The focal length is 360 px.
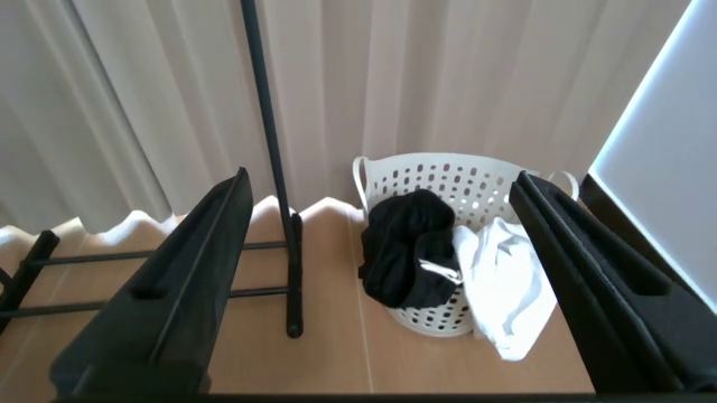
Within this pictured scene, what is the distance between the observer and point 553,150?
1.17 m

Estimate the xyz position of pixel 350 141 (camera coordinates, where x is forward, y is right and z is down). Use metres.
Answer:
(1.050, -0.020, -0.175)

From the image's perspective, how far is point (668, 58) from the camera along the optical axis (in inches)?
37.40

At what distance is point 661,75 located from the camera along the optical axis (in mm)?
970

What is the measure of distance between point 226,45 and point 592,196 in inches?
48.74

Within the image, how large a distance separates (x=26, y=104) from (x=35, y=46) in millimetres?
139

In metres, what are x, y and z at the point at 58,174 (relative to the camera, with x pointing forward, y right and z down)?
(0.954, -0.793, -0.075)

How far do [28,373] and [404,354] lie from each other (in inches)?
34.29

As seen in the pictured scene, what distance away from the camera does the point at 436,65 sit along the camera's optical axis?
893 millimetres

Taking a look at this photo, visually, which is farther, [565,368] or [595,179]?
[595,179]

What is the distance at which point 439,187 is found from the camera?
3.236ft

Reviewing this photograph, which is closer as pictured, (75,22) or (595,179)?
(75,22)

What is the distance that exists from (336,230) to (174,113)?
1.853 feet

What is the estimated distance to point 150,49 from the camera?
0.82m

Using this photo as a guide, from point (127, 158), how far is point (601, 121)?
1.36 metres

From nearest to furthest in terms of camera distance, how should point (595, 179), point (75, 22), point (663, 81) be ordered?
point (75, 22)
point (663, 81)
point (595, 179)

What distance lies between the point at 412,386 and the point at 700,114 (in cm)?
95.6

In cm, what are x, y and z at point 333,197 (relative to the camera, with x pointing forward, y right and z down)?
(124.3, -8.1, -1.6)

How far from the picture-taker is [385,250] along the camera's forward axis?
2.126 feet

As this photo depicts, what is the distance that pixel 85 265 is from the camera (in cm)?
104.2

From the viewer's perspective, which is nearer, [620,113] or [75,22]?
[75,22]

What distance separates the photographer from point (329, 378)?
2.733 feet

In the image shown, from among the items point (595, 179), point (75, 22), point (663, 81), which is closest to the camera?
point (75, 22)
